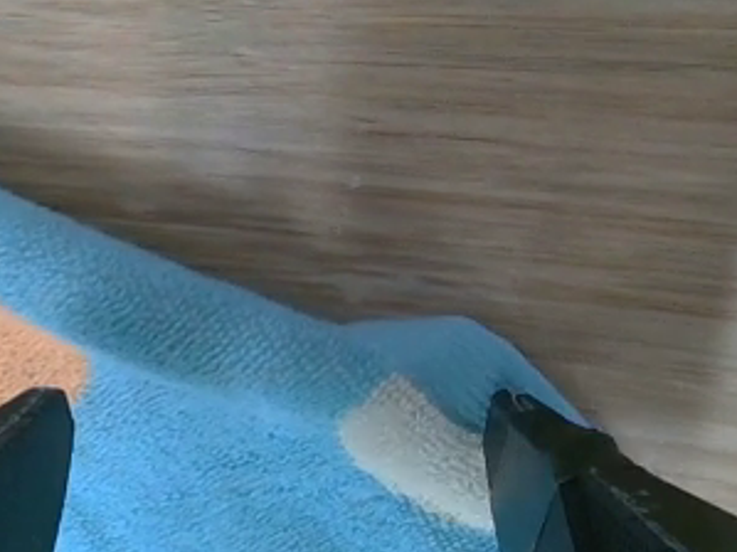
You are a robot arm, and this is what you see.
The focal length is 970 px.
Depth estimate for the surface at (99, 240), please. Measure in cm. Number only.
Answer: 16.3
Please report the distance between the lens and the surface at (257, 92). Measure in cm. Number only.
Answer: 14.5
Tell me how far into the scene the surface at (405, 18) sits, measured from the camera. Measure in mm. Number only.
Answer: 133
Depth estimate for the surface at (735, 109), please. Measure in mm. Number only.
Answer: 127
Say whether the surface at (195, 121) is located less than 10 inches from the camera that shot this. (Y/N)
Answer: Y
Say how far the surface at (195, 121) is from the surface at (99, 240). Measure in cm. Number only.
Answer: 2.9
